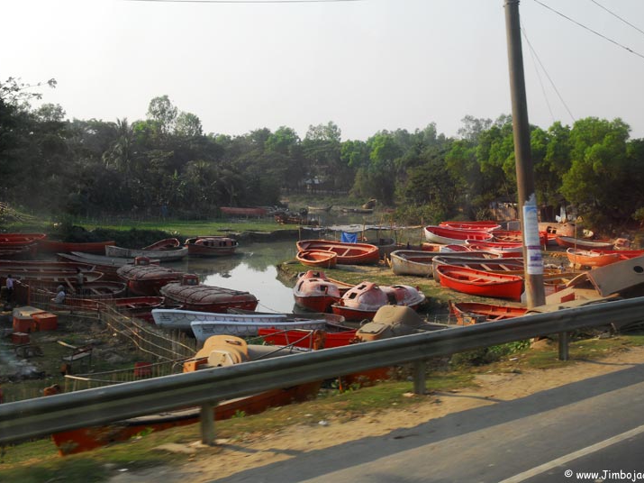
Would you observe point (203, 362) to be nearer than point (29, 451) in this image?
No

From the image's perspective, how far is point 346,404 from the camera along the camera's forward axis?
724 cm

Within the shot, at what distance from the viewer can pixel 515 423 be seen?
6.30m

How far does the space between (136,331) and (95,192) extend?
5936 centimetres

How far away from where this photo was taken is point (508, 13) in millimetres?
11821

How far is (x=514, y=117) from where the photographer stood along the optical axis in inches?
472

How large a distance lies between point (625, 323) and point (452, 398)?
6.54m

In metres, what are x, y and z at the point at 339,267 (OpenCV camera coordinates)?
(1.18, 1.77, 42.54)

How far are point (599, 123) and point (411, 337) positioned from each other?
166 feet

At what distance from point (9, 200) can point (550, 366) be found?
4347 centimetres

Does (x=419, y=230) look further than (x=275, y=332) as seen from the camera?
Yes

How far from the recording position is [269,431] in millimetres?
6258

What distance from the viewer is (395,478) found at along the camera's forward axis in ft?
16.2

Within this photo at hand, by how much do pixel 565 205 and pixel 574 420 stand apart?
2275 inches

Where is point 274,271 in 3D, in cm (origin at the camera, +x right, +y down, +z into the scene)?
(-368, 233, 4757)

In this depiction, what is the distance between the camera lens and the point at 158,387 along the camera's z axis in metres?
5.46

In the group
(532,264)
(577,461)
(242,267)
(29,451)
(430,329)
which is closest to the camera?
(577,461)

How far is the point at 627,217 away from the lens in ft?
167

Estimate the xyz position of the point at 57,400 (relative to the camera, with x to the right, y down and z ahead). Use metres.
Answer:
(-2.15, 1.29, 4.99)

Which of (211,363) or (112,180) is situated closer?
(211,363)

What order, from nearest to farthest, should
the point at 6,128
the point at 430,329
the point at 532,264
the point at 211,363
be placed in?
the point at 211,363, the point at 532,264, the point at 430,329, the point at 6,128

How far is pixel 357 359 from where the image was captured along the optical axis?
6.73 meters

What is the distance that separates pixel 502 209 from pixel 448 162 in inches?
324
